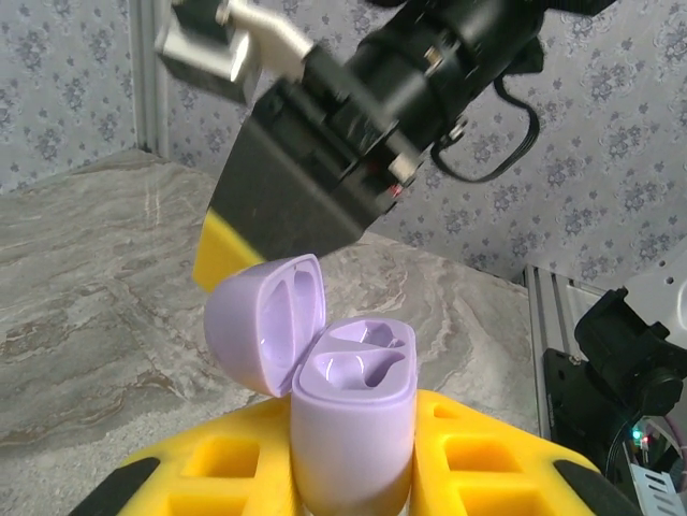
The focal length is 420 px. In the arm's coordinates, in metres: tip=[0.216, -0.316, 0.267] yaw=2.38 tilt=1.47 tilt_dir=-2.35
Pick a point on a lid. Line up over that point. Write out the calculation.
Lid: pixel (265, 314)
Where the gripper would land: (354, 417)
Offset right in the image: about -0.021 m
Offset up in the image: about -0.004 m
Image right, in the arm's axes = (cos(yaw), sin(yaw)) = (cos(2.38), sin(2.38)) = (-0.724, 0.690)
Image up, in the arm's axes = (-sin(yaw), cos(yaw)) = (-0.690, -0.724)
Move = offset right * image right + offset up * image up = -0.021 * (-0.724, 0.690) + (-0.004) * (-0.690, -0.724) = (0.018, -0.012) m
Target = tip + move = (0.216, -0.316) + (0.018, -0.012) = (0.234, -0.328) m
Length of the move = sqrt(0.018^2 + (-0.012)^2) = 0.022 m
Lined up before the move (within 0.02 m)? 0.022 >= 0.02, so no
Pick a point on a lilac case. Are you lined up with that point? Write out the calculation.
Lilac case: pixel (349, 373)
Where the gripper would land: (354, 417)
Offset right in the image: about -0.005 m
Offset up in the image: about -0.008 m (measured in the arm's xy plane; from this camera angle, the point appears above the landing spot)
Image right, in the arm's axes = (cos(yaw), sin(yaw)) = (cos(2.38), sin(2.38)) = (-0.724, 0.690)
Image up, in the arm's axes = (-sin(yaw), cos(yaw)) = (-0.690, -0.724)
Move = offset right * image right + offset up * image up = -0.005 * (-0.724, 0.690) + (-0.008) * (-0.690, -0.724) = (0.009, 0.002) m
Target = tip + move = (0.216, -0.316) + (0.009, 0.002) = (0.225, -0.314) m
Length of the move = sqrt(0.009^2 + 0.002^2) = 0.009 m
Lined up (within 0.02 m)? 0.009 < 0.02, so yes
